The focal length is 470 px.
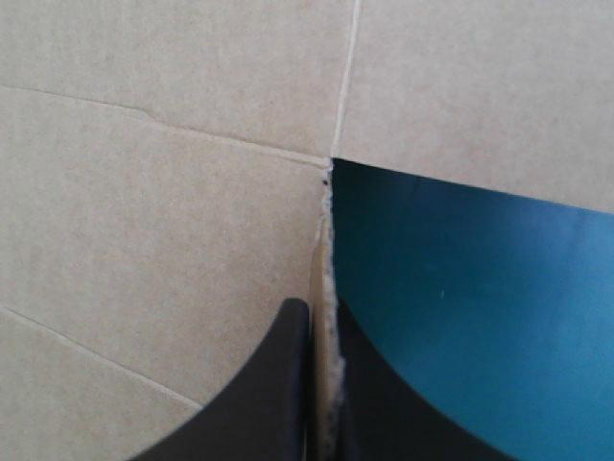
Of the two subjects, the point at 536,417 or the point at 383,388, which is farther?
the point at 536,417

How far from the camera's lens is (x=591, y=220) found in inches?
6.13

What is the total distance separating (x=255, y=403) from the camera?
7.4 cm

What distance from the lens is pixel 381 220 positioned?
17.9cm

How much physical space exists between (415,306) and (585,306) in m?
0.055

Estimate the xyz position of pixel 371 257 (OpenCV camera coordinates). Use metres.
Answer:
(0.025, 0.019, 0.181)

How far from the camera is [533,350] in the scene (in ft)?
0.543

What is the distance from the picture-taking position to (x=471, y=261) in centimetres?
17.0

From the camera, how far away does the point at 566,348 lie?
16.2 cm

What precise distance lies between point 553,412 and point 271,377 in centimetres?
13.0

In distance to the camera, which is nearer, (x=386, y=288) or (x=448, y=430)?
(x=448, y=430)

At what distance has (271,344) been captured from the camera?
0.095m

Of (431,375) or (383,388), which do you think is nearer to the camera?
(383,388)

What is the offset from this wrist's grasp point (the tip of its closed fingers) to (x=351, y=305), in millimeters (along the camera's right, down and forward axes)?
(16, 6, 63)

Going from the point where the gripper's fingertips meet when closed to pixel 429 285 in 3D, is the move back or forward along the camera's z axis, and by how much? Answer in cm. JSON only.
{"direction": "forward", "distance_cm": 5.3}

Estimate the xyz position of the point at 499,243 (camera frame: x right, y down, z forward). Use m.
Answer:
(0.067, 0.012, 0.166)

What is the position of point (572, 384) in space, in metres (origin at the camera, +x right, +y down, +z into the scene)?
(0.090, 0.060, 0.163)

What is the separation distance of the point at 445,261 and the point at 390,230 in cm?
2.3

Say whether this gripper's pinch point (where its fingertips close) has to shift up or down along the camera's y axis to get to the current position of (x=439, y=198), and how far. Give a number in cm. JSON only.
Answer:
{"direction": "up", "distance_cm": 3.6}

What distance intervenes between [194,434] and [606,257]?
0.145 metres

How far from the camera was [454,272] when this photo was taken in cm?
17.2

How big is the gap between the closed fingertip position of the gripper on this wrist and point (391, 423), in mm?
55

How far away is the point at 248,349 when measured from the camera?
0.624 feet

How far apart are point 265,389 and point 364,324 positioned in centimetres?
11.1

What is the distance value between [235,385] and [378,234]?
0.109m
